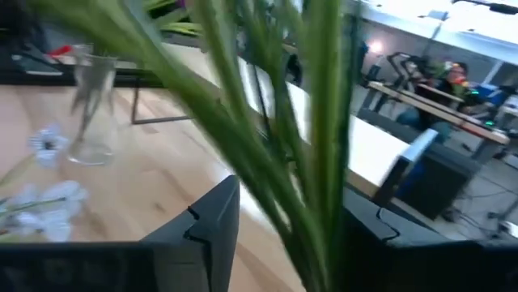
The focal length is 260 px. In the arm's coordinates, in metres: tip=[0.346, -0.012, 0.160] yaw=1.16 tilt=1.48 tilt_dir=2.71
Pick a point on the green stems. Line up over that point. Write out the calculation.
Green stems: pixel (312, 195)
Going straight down, the gripper lands: below the image
Gap right in the image ≈ -0.001 m
Gap up in the image ≈ -0.031 m, after correcting for the viewing angle (in raw pixels, the point is above the landing spot)
Image right, in the arm's axes = (cos(yaw), sin(yaw)) = (cos(1.16), sin(1.16)) = (0.399, 0.917)
Image up, in the arm's axes = (-sin(yaw), cos(yaw)) = (-0.917, 0.399)
Move = gap right × image right + gap up × image up = -0.001 × (0.399, 0.917) + (-0.031) × (-0.917, 0.399) = (0.028, -0.013) m
Goal = tip + move = (0.346, -0.012) + (0.028, -0.013) = (0.374, -0.025) m
Distance to move = √(0.028² + (-0.013)²) = 0.031 m
Lined up before the move (within 0.02 m)? 0.031 ≥ 0.02, so no
